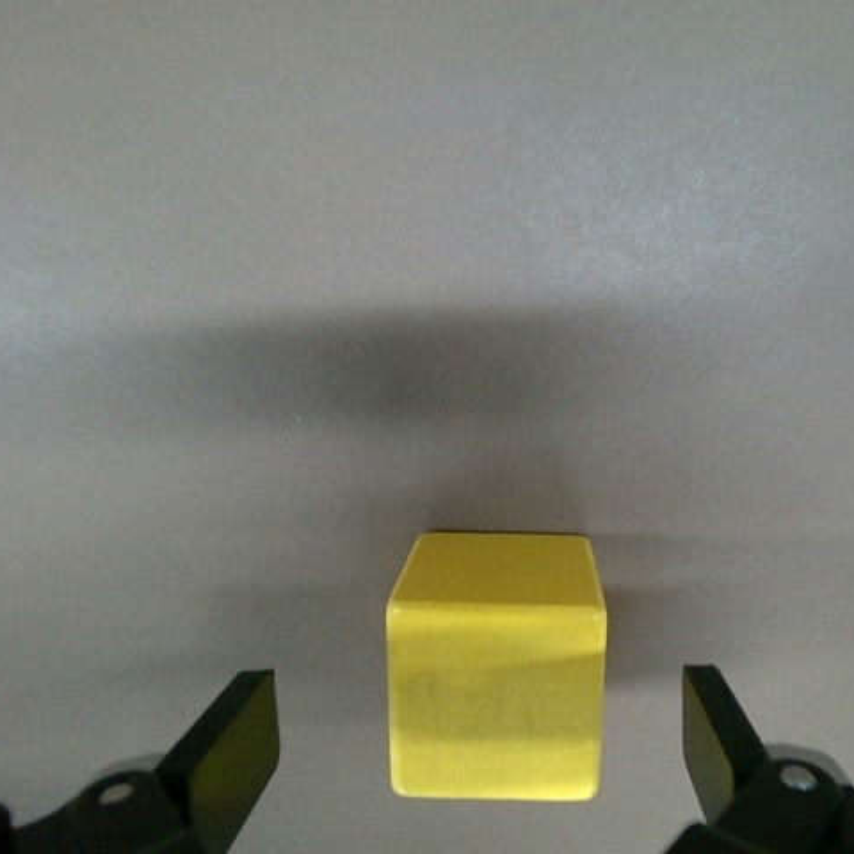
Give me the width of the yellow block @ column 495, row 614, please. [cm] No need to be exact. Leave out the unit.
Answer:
5
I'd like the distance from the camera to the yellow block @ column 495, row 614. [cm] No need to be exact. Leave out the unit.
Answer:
16
